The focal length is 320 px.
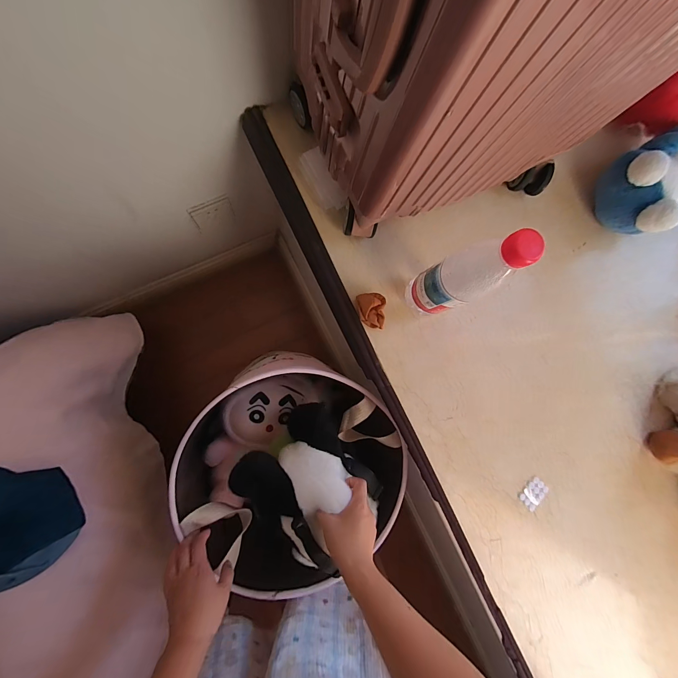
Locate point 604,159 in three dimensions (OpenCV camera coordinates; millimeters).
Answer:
(449, -303, 535)

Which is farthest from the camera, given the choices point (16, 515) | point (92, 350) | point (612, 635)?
point (92, 350)

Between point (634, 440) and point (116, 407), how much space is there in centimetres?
97.3

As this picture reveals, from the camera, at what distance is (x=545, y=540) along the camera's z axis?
1.622ft

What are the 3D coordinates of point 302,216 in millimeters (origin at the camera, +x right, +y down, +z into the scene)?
(-53, -179, 462)

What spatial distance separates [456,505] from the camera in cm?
47.5

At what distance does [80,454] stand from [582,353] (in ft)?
2.82

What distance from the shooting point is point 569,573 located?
49.7cm

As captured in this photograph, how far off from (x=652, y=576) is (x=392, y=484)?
445mm

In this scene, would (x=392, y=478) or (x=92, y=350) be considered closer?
(x=392, y=478)

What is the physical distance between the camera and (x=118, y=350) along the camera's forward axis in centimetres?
67.0

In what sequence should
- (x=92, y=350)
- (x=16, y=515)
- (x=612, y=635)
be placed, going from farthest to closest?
1. (x=92, y=350)
2. (x=612, y=635)
3. (x=16, y=515)

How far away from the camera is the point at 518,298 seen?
517 millimetres

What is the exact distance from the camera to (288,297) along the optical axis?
1046 millimetres

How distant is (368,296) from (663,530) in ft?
2.06

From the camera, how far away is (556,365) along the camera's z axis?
20.62 inches

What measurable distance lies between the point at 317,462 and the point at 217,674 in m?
0.34

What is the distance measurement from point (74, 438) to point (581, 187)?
3.125ft

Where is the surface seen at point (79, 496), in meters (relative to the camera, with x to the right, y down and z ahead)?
(-0.414, 0.251, 0.505)

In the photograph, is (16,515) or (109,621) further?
(109,621)

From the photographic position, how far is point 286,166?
1.482ft

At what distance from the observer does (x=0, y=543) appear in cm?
42.3
